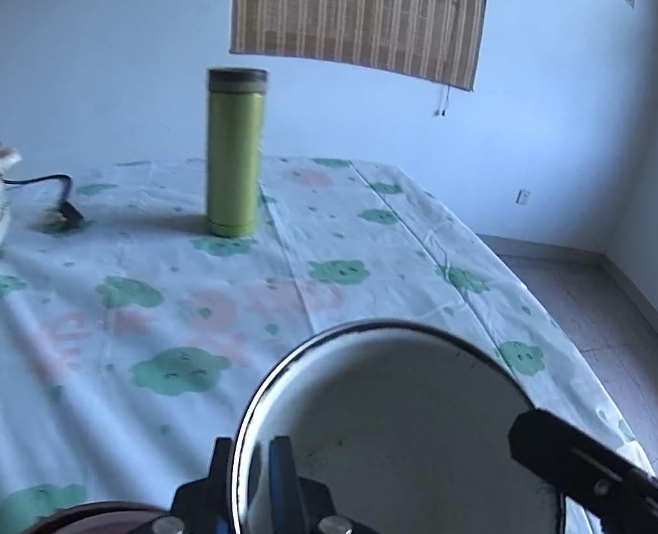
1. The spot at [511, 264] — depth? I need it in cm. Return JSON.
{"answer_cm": 236.1}
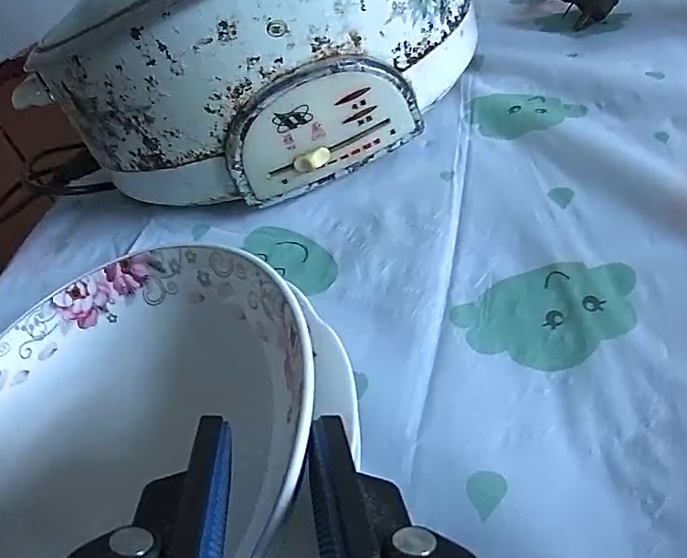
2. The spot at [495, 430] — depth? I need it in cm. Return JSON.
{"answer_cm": 15.9}
